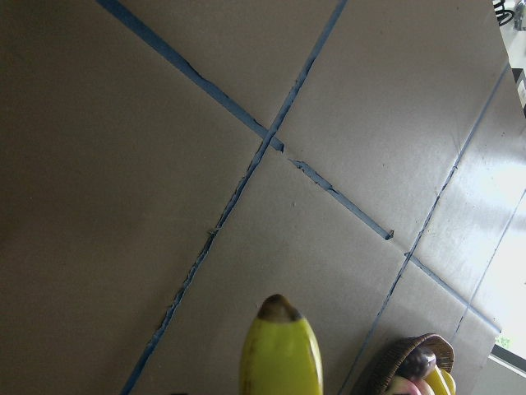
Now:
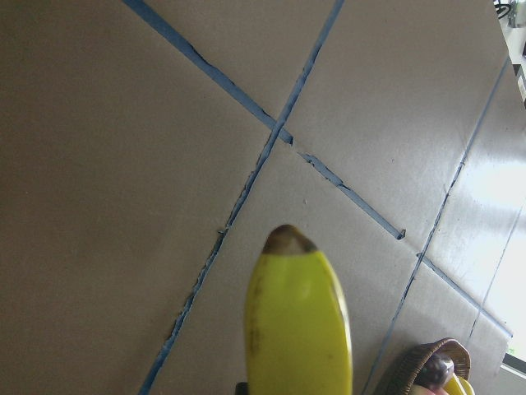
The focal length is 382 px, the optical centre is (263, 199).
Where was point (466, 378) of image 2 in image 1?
[449, 370]
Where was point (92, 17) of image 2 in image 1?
[93, 39]
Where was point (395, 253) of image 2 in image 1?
[383, 252]
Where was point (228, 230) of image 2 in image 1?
[218, 230]
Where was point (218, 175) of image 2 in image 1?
[209, 181]
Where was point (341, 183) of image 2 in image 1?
[330, 187]
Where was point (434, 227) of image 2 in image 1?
[423, 228]
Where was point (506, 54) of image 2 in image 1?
[506, 61]
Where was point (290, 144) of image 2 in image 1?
[281, 151]
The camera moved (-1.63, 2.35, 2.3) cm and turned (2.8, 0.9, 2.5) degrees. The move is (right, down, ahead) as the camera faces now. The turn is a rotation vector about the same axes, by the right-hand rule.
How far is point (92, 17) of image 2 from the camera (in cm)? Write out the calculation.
Match in image 1: (93, 39)
Lens distortion: small
Without the rotation = (93, 39) rotated by (-2.8, -0.9, -2.5) degrees = (83, 67)
Parallax in y = 67 - 17 = 50 px
Pixels from centre = 67 - 199 = -132 px
Depth = (focal length * move down - pixels from centre * move ahead) / parallax = (382 * 2.35 - (-132) * 2.3) / 50 = (897.7 - (-303.6)) / 50 = 1201.3 / 50 = 24.0 cm
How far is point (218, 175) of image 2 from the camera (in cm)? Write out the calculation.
Match in image 1: (209, 181)
Lens distortion: small
Without the rotation = (209, 181) rotated by (-2.8, -0.9, -2.5) degrees = (203, 202)
Parallax in y = 202 - 175 = 27 px
Pixels from centre = 202 - 199 = 3 px
Depth = (focal length * move down - pixels from centre * move ahead) / parallax = (382 * 2.35 - 3 * 2.3) / 27 = (897.7 - 6.9) / 27 = 890.8 / 27 = 33.0 cm
